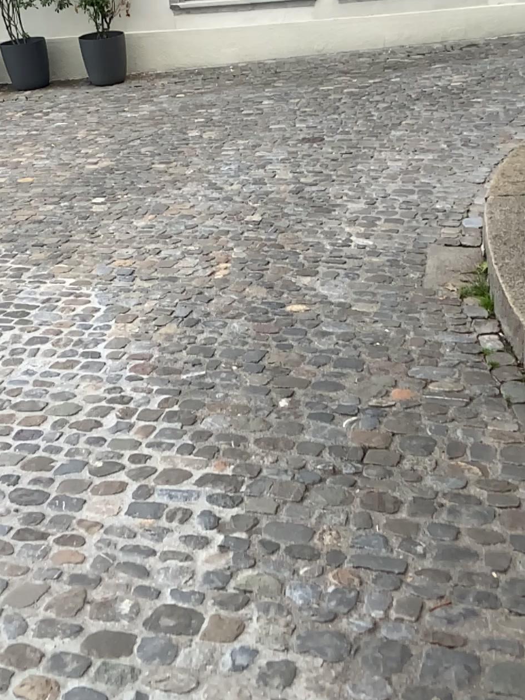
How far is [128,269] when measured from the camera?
455 centimetres

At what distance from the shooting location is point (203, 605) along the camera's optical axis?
225 centimetres

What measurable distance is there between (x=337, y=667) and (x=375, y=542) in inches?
17.8

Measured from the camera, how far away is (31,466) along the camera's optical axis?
2931 millimetres

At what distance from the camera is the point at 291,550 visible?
2412 mm

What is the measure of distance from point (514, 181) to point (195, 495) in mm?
3044

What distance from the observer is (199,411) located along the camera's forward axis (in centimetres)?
315

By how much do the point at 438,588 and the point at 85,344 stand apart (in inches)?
79.5

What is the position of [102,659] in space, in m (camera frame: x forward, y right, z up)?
(2.12, -0.37, -0.71)

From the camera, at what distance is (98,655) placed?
6.99 feet

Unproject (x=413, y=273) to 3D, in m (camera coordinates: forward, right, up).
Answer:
(4.27, 0.72, 0.37)

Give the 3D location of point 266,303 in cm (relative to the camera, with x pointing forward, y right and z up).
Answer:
(402, 2, 21)

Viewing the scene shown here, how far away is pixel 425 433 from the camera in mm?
2918

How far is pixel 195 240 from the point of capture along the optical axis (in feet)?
16.0

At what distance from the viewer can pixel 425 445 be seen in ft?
9.34
